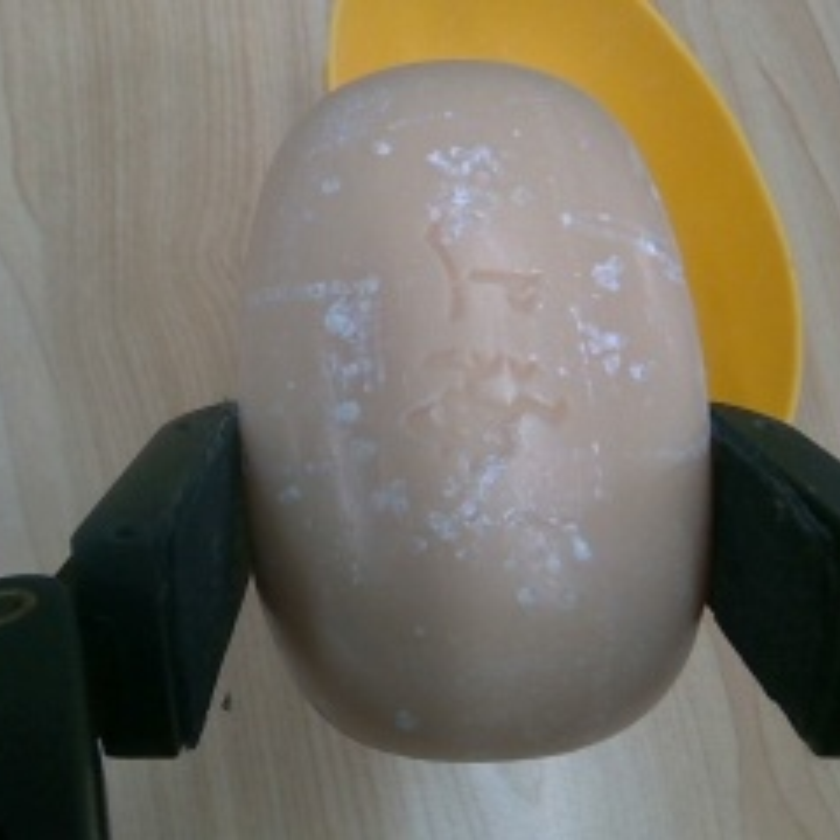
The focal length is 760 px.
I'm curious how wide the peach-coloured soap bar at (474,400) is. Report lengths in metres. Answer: about 0.05 metres
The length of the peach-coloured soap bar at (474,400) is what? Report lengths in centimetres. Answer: about 8 centimetres
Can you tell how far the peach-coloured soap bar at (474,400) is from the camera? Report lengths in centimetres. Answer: about 7 centimetres
